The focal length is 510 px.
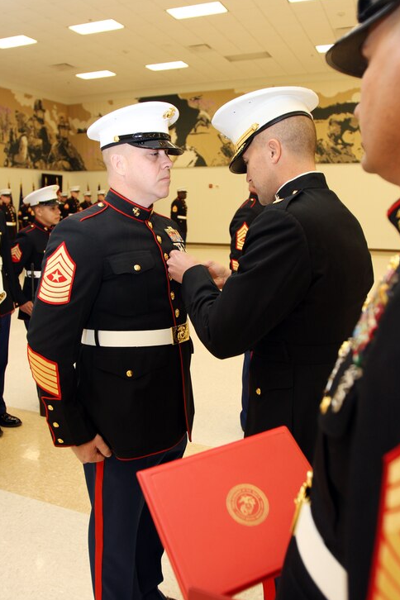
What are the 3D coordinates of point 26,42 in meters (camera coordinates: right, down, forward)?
(-3.84, -5.70, 11.39)

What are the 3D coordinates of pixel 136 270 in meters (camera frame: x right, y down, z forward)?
(-0.21, -0.10, 1.69)

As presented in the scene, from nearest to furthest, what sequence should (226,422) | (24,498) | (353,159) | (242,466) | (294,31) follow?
(242,466) < (24,498) < (226,422) < (294,31) < (353,159)

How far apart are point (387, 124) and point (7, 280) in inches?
155

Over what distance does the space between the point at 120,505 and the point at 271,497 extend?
0.88 metres

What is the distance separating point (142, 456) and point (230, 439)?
1900mm

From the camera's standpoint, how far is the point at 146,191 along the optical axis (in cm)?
180

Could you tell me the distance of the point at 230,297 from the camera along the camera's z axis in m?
1.46

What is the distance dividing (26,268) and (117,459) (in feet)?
10.5

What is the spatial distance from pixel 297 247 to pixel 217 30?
1070 centimetres

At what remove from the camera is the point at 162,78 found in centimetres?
1489

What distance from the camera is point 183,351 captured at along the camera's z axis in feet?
6.08

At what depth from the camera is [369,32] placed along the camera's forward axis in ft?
2.43

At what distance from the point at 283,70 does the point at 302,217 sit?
1406 centimetres

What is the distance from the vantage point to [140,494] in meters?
1.77

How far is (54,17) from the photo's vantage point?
988 cm

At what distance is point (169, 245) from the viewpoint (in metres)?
1.88

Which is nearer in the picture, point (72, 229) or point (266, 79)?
point (72, 229)

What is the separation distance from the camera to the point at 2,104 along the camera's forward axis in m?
14.9

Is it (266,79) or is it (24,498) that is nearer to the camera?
(24,498)

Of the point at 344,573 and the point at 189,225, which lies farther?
the point at 189,225

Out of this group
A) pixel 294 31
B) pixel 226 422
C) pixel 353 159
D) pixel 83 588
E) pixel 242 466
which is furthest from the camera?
pixel 353 159

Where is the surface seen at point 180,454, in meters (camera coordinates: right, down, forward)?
(-0.08, 0.60, 1.96)
